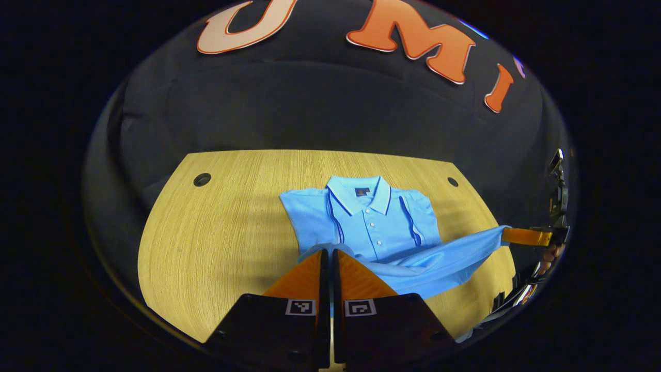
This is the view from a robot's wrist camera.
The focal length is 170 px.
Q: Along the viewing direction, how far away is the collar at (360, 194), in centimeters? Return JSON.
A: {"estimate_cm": 40.4}
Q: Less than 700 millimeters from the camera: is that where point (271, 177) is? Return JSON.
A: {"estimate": true}
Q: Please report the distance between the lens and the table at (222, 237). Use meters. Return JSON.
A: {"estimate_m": 0.266}
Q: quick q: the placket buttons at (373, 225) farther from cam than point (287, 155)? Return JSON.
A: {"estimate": false}
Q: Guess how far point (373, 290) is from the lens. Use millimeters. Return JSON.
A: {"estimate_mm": 84}
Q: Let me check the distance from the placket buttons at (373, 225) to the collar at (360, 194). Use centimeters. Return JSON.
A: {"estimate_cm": 10.2}
